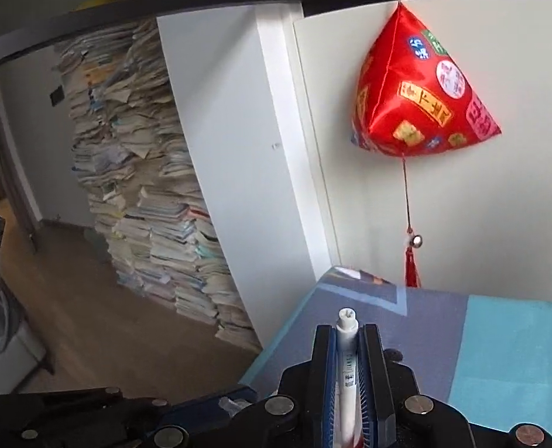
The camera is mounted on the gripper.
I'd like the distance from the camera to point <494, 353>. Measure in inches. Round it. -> 10
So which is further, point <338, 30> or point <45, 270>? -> point <45, 270>
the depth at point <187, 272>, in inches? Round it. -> 44
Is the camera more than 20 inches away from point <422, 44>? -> no
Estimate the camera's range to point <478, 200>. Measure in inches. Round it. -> 18
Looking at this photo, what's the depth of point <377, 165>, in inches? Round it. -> 21
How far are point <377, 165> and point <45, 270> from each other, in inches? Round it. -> 93
